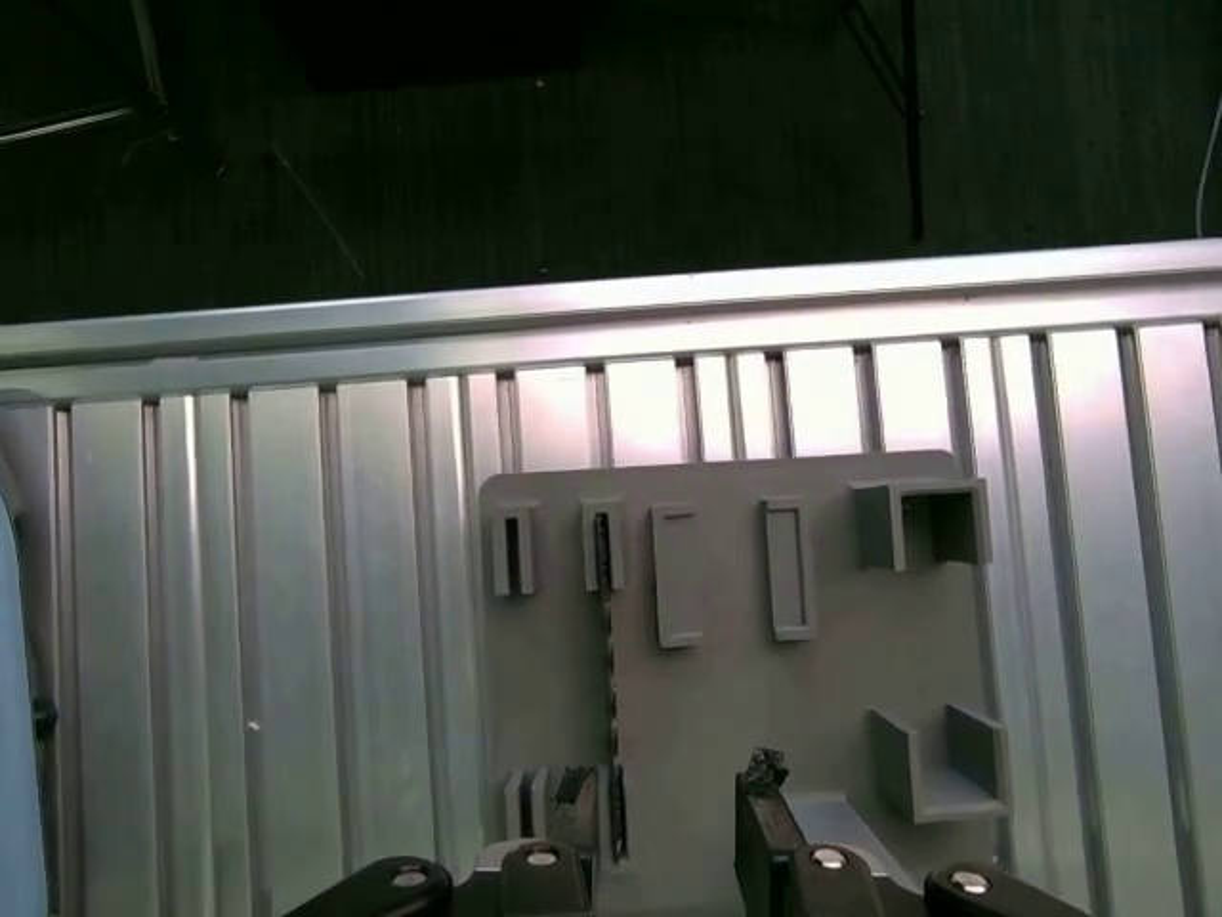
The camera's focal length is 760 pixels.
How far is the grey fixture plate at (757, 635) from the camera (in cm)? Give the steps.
Real span ≈ 21.0 cm
Opposite edges: (490, 701), (983, 672)
Span in pixels = sqrt((983 - 490)^2 + (701 - 672)^2) = 494 px
Depth = focal length * real span / span in pixels = 760 * 21.0 / 494 = 32.3 cm
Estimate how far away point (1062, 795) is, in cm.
32.3
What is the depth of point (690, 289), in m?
0.34
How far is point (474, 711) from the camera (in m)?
0.32
